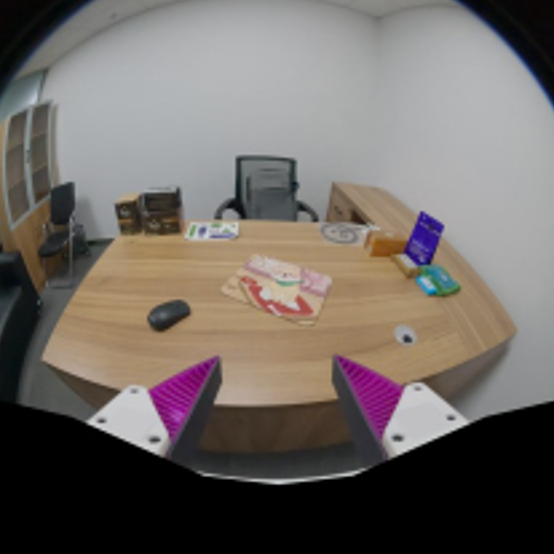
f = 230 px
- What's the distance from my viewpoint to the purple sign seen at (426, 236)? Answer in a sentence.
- The depth of the purple sign seen at (426, 236) is 73.9 centimetres.
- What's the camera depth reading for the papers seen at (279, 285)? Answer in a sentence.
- Seen from the camera, the papers seen at (279, 285) lie at a depth of 63.7 centimetres.
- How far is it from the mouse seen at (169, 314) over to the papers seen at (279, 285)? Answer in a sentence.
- The distance of the mouse seen at (169, 314) from the papers seen at (279, 285) is about 29.8 centimetres.
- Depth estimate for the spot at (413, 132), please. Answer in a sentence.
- The estimated depth of the spot at (413, 132) from the camera is 117.3 centimetres.
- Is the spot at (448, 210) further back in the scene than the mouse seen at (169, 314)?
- yes
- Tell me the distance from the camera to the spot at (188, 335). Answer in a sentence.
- From the viewpoint of this photo, the spot at (188, 335) is 47.9 centimetres away.
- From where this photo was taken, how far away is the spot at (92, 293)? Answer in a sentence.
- The camera sees the spot at (92, 293) at a depth of 52.6 centimetres.
